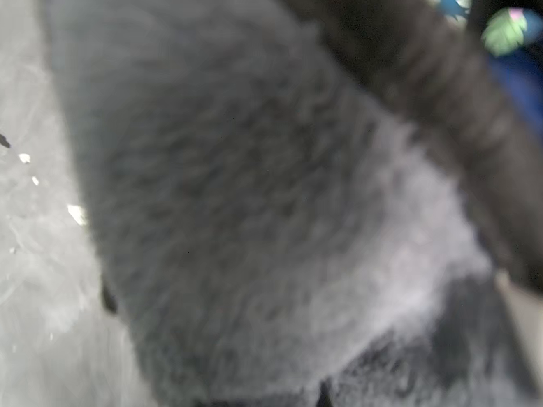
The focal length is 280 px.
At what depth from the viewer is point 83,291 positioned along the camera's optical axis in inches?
5.88

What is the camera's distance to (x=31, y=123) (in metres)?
0.145

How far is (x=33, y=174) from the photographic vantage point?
14.2cm

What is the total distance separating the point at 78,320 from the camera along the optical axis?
0.477ft

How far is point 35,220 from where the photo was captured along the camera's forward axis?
14.0cm

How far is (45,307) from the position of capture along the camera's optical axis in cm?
13.7

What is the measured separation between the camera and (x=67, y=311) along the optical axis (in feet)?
0.469

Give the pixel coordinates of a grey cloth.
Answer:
(252, 220)

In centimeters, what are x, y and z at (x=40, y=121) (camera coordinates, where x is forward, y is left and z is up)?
(14.7, 12.2, 4.0)

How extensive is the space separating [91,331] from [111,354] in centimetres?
1.7

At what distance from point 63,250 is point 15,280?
0.071 feet

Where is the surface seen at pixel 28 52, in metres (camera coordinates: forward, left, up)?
(0.148, 0.129, 0.074)

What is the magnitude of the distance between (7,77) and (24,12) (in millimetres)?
38

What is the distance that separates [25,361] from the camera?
0.129 metres
